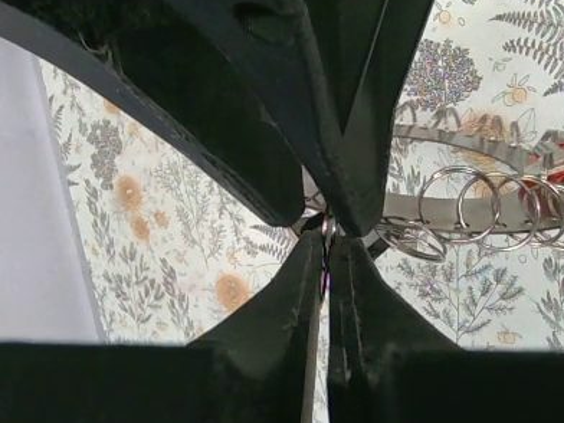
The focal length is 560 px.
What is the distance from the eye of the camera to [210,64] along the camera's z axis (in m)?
0.113

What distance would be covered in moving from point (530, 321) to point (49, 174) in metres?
0.589

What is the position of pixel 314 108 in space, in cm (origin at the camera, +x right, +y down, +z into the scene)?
(0.5, -1.7, 9.0)

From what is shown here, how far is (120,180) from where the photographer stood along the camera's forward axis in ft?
2.167

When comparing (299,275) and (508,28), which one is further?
(508,28)

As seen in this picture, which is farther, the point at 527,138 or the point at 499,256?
the point at 499,256

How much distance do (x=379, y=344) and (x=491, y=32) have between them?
0.371m

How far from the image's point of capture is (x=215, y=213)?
0.588 m

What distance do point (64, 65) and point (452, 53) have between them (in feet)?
1.180

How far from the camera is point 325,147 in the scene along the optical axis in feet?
0.334

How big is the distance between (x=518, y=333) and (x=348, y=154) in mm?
380

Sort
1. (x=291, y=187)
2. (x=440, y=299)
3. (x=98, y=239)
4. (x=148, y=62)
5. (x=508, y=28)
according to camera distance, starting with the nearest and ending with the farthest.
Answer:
(x=148, y=62) → (x=291, y=187) → (x=508, y=28) → (x=440, y=299) → (x=98, y=239)

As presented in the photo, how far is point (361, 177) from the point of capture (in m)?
0.122

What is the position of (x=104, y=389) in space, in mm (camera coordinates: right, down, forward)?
(-10, 10, 33)

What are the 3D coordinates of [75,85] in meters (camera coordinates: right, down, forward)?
(-0.238, -0.147, 0.663)

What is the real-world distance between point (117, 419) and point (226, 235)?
0.556 metres

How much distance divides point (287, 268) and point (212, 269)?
506 millimetres

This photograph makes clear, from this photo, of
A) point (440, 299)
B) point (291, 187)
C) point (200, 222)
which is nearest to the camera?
point (291, 187)

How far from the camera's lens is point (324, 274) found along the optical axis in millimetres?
115

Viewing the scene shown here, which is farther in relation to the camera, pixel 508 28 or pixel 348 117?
pixel 508 28

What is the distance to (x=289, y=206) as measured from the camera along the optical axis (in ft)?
0.471

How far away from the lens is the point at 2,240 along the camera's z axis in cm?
68.9

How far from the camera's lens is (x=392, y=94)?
12.7 cm
